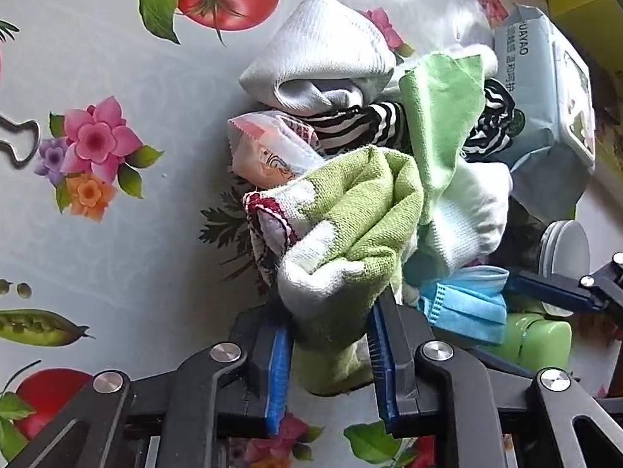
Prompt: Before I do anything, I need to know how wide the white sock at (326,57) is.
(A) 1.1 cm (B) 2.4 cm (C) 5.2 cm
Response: (C)

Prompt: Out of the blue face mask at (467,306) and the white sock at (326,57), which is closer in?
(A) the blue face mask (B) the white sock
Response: (B)

